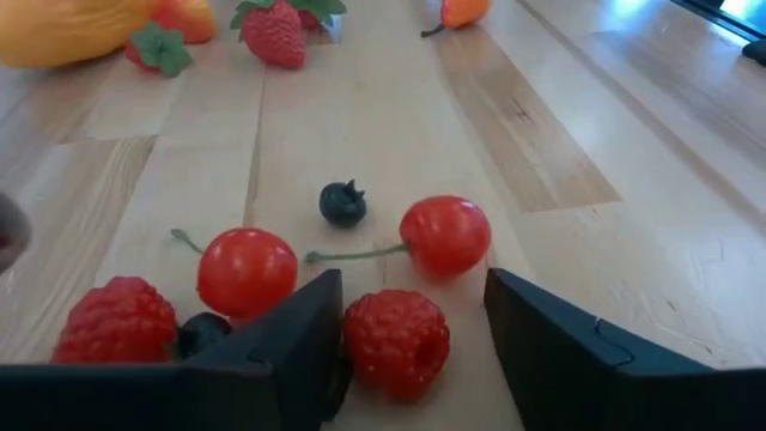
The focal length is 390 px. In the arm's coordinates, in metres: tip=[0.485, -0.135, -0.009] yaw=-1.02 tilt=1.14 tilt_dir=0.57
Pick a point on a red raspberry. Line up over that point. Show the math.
Red raspberry: pixel (395, 327)
Spot straight below the gripper: (421, 287)
Gap right in the image: about -0.008 m
Gap up in the image: about -0.020 m
Image right, in the arm's axes = (cos(yaw), sin(yaw)) = (cos(-1.02), sin(-1.02)) = (0.523, -0.852)
Image up, in the arm's axes = (-sin(yaw), cos(yaw)) = (0.852, 0.523)
Move = gap right * image right + gap up * image up = -0.008 * (0.523, -0.852) + (-0.020) * (0.852, 0.523) = (-0.021, -0.004) m
New position = tip + move = (0.485, -0.135) + (-0.021, -0.004) = (0.464, -0.139) m
Length of the move = sqrt((-0.021)^2 + (-0.004)^2) = 0.021 m
Lined up before the move (within 0.02 m)? 0.021 >= 0.02, so no
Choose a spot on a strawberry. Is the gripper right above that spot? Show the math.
Strawberry: pixel (156, 49)
Spot straight below the gripper: (421, 287)
Gap right in the image: about -0.129 m
Gap up in the image: about 0.141 m
Image right, in the arm's axes = (cos(yaw), sin(yaw)) = (cos(-1.02), sin(-1.02)) = (0.523, -0.852)
Image up, in the arm's axes = (-sin(yaw), cos(yaw)) = (0.852, 0.523)
Move = gap right * image right + gap up * image up = -0.129 * (0.523, -0.852) + 0.141 * (0.852, 0.523) = (0.053, 0.184) m
New position = tip + move = (0.485, -0.135) + (0.053, 0.184) = (0.538, 0.049) m
Length of the move = sqrt(0.053^2 + 0.184^2) = 0.191 m
Lined up (within 0.02 m)? 0.191 >= 0.02, so no
